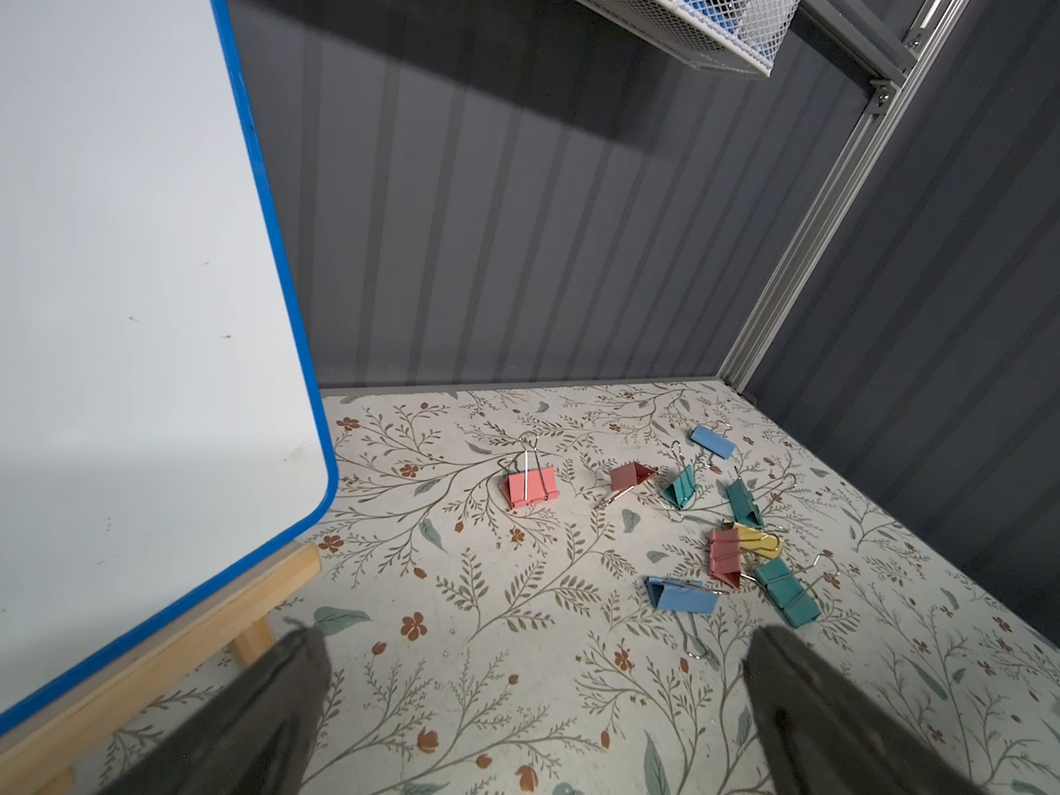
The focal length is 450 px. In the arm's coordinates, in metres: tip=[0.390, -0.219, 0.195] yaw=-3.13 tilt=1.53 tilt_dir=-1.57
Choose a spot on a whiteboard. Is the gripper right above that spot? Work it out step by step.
Whiteboard: at (114, 448)
Where the gripper would land: below the picture
Offset right in the picture ≈ -0.137 m
Offset up in the picture ≈ 0.066 m
Picture right, in the arm's axes = (cos(yaw), sin(yaw)) = (cos(-3.13), sin(-3.13)) = (-1.000, -0.012)
Picture up, in the arm's axes = (-sin(yaw), cos(yaw)) = (0.012, -1.000)
Move = offset right · picture right + offset up · picture up = -0.137 · (-1.000, -0.012) + 0.066 · (0.012, -1.000) = (0.138, -0.064) m
Goal = tip + move = (0.390, -0.219) + (0.138, -0.064) = (0.528, -0.283) m
Distance to move = √(0.138² + (-0.064)²) = 0.152 m
Lined up (within 0.02 m)? 0.152 ≥ 0.02, so no
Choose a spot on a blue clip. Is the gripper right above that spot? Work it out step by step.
Blue clip: at (674, 594)
Where the gripper would land: below the picture
Offset right in the picture ≈ 0.155 m
Offset up in the picture ≈ 0.168 m
Picture right, in the arm's axes = (cos(yaw), sin(yaw)) = (cos(-3.13), sin(-3.13)) = (-1.000, -0.012)
Picture up, in the arm's axes = (-sin(yaw), cos(yaw)) = (0.012, -1.000)
Move = offset right · picture right + offset up · picture up = 0.155 · (-1.000, -0.012) + 0.168 · (0.012, -1.000) = (-0.153, -0.170) m
Goal = tip + move = (0.390, -0.219) + (-0.153, -0.170) = (0.237, -0.389) m
Distance to move = √((-0.153)² + (-0.170)²) = 0.229 m
Lined up (within 0.02 m)? 0.229 ≥ 0.02, so no
